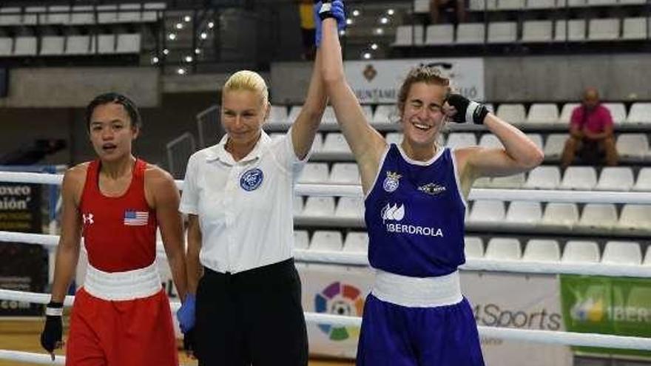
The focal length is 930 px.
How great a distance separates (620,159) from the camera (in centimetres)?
921

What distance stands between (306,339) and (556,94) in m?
7.54

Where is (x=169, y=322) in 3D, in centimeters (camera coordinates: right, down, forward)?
(-55, 49, 326)

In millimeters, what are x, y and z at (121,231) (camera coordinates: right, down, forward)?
(-683, 161, 3131)

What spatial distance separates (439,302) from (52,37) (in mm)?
10936

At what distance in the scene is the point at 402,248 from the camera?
2.79 m

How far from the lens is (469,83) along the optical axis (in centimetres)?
994

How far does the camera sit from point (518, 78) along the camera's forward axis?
10031 millimetres

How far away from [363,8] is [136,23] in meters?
3.10

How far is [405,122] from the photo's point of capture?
2850 millimetres

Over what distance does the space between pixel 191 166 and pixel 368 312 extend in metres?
0.76

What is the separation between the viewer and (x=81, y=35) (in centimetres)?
1300

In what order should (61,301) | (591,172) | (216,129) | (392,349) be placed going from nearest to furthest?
(392,349), (61,301), (591,172), (216,129)

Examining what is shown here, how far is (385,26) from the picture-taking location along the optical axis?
11844 millimetres

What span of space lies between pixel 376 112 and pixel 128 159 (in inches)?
280

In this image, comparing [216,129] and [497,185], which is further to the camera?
[216,129]

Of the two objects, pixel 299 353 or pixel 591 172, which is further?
pixel 591 172

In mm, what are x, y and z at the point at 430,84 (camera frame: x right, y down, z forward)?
(315, -297, 2814)

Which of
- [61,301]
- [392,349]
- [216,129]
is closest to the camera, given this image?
[392,349]

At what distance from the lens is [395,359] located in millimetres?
2760

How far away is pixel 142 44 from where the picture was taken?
12.4 meters

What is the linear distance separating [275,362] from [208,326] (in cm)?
24

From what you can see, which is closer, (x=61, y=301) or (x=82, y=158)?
(x=61, y=301)
